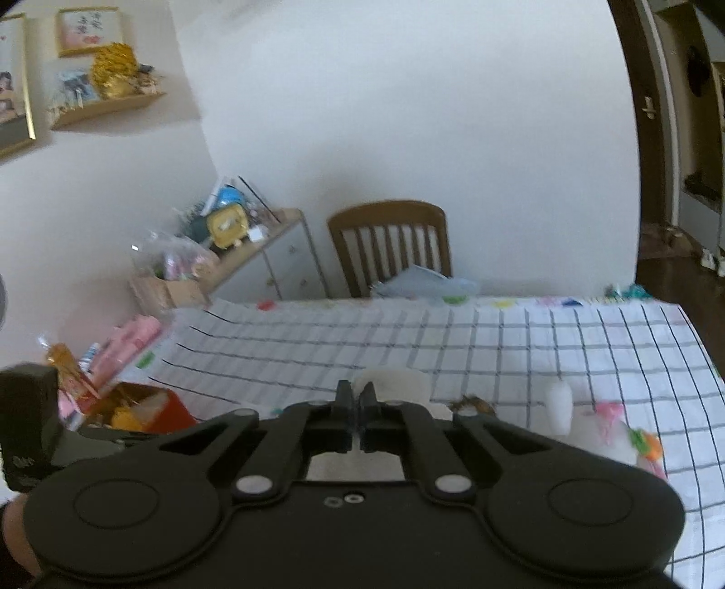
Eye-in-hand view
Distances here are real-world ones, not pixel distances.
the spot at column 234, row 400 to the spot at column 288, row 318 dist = 20.8 cm
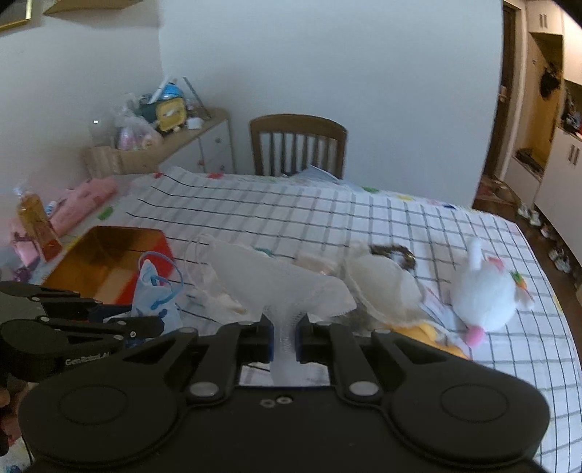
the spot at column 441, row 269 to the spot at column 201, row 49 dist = 130.5 cm
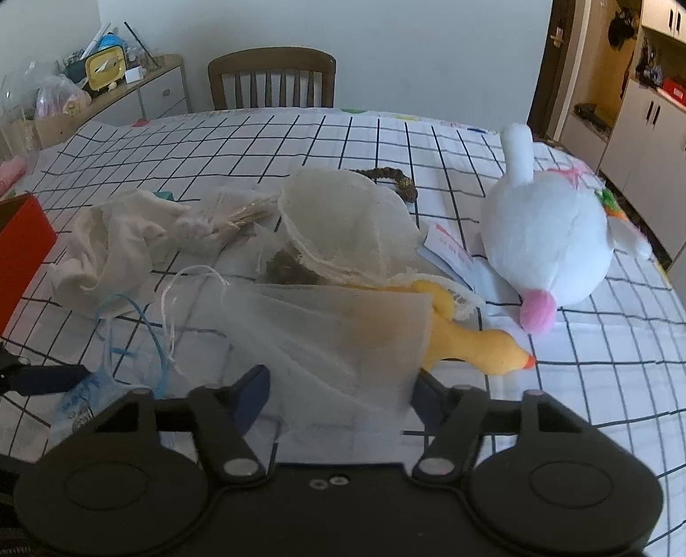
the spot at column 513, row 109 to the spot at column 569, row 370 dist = 118.0 cm
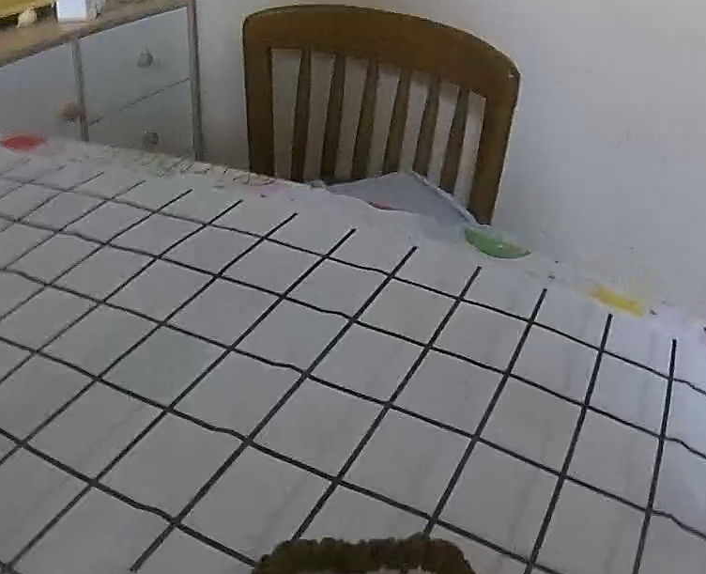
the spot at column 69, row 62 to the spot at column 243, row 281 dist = 68.1 cm
